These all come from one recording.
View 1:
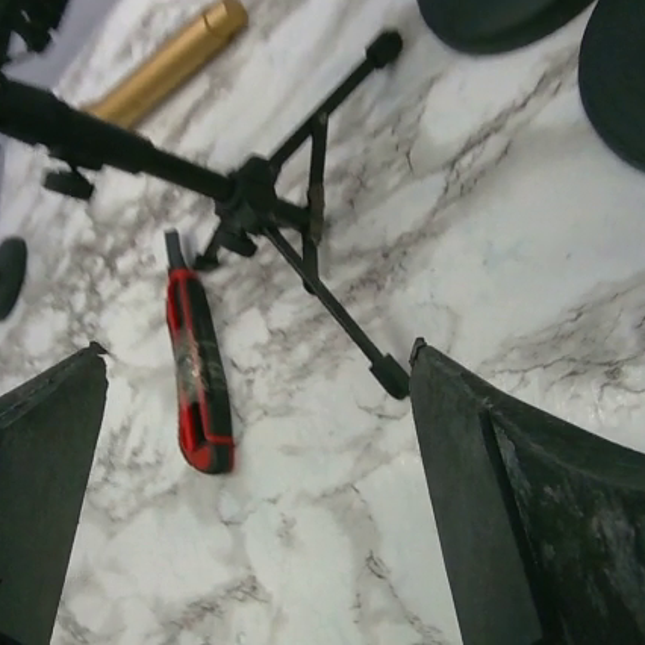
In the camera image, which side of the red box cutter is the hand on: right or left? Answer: Right.
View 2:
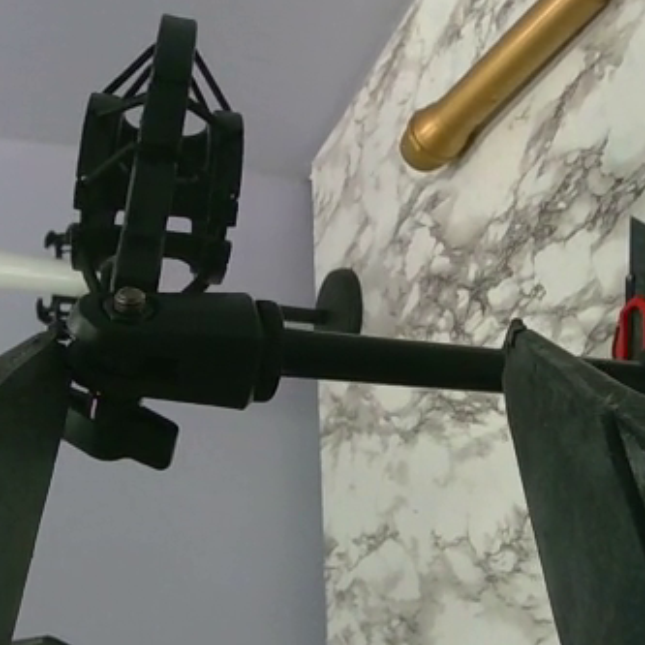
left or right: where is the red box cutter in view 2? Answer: Right.
